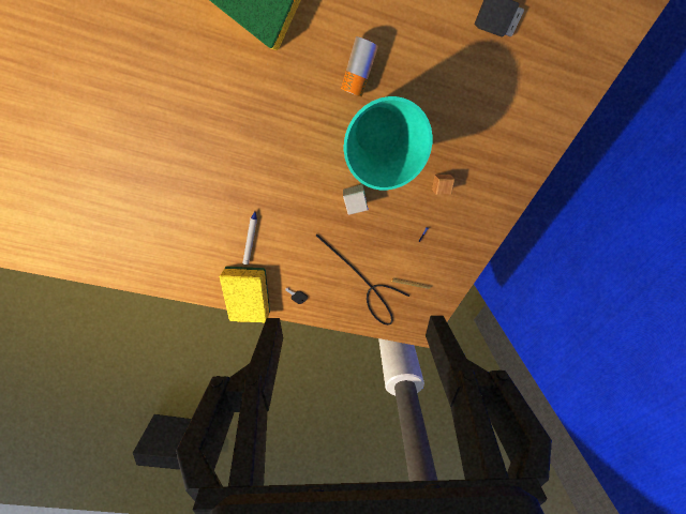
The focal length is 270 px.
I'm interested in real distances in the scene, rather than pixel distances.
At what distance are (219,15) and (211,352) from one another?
5.267ft

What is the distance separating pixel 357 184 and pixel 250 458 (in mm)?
348

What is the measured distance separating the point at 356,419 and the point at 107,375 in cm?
160.9

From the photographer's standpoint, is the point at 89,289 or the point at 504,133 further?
the point at 89,289

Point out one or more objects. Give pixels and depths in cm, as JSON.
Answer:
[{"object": "battery", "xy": [359, 66], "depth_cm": 29.4}, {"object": "cup", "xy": [388, 142], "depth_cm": 35.7}, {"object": "pen", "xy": [250, 238], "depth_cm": 42.9}, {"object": "cube", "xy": [355, 199], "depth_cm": 37.4}, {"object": "plug", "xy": [498, 17], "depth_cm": 28.6}]

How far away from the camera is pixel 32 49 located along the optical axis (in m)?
0.31

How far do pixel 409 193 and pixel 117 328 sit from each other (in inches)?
67.21

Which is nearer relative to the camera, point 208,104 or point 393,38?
point 393,38

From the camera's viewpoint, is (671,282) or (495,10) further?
(671,282)

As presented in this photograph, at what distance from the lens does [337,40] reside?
11.90 inches

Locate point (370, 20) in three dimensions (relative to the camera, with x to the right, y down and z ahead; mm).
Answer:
(29, -253, 293)

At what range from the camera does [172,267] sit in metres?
0.47

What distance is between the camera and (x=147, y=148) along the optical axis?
36.4 centimetres

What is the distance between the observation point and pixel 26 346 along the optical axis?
1511 millimetres

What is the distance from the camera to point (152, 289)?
499mm

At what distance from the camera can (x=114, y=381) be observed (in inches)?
66.77

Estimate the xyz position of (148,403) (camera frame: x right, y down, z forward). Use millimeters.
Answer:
(-1300, 978, 1831)

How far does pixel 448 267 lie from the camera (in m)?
0.47
